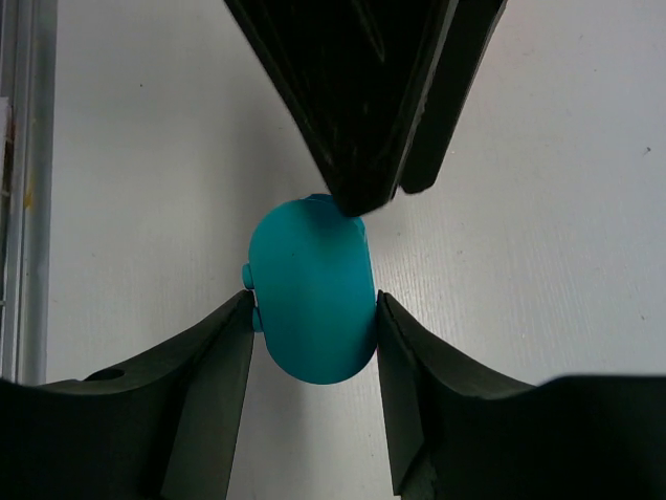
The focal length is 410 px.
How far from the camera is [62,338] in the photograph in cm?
32.4

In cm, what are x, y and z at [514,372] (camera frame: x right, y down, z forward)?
(14.5, 9.8, 32.3)

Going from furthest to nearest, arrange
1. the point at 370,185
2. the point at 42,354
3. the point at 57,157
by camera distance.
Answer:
the point at 57,157, the point at 42,354, the point at 370,185

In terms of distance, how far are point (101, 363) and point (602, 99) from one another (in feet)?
1.620

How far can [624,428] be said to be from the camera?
0.031 metres

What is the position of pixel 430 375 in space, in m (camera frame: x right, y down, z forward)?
(0.018, 0.024, 0.076)

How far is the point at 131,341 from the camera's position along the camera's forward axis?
0.324m

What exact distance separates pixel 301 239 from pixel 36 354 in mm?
309

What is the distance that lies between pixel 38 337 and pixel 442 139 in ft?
1.129

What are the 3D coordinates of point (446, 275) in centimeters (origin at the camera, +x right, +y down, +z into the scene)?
(9.4, 2.1, 34.0)

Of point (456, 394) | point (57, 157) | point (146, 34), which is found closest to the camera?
point (456, 394)

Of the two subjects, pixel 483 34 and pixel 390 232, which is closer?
pixel 483 34

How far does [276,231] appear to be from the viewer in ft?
0.428

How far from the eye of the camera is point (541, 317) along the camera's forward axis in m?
0.333

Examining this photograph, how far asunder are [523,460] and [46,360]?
1.238 feet

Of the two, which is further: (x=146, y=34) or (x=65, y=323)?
(x=146, y=34)

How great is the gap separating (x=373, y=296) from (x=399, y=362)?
0.042 metres

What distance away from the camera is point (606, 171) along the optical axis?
362mm

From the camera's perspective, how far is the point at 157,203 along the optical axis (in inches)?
13.77

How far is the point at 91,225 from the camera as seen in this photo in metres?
0.345

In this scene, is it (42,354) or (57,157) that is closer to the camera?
(42,354)

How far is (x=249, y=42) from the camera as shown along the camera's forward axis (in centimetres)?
9.2

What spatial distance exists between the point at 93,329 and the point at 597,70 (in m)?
0.503
